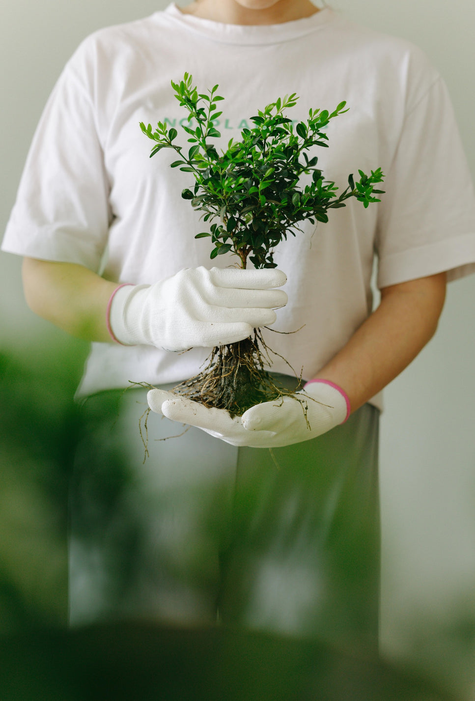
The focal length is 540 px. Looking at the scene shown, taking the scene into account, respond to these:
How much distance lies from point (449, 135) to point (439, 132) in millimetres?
20

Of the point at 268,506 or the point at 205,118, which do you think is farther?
the point at 205,118

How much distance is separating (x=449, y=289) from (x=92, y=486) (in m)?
1.53

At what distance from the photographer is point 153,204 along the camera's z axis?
38.5 inches

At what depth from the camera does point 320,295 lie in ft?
3.34

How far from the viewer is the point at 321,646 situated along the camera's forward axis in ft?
0.93

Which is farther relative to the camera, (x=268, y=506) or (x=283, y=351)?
(x=283, y=351)

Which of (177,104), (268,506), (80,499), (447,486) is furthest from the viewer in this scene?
(447,486)

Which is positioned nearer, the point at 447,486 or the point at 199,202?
the point at 199,202

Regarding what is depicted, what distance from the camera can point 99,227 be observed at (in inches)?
40.8

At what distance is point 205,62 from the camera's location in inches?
39.6

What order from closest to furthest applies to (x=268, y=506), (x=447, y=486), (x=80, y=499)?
(x=80, y=499)
(x=268, y=506)
(x=447, y=486)

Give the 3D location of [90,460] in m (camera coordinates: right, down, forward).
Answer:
(-0.07, 0.05, 0.24)

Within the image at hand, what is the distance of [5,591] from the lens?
0.24m

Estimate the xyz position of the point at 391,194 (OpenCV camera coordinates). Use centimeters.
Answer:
(30, -30, 104)

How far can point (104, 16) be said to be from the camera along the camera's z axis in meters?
1.49

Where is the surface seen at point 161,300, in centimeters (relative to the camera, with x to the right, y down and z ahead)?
(-11, -8, 82)

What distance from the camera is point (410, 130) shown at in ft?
3.30

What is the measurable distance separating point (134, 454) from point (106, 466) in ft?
0.05

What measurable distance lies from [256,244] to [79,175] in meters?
0.48

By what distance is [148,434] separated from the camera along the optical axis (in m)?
0.94

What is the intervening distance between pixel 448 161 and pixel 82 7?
1.11m

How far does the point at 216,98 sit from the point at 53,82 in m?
1.02
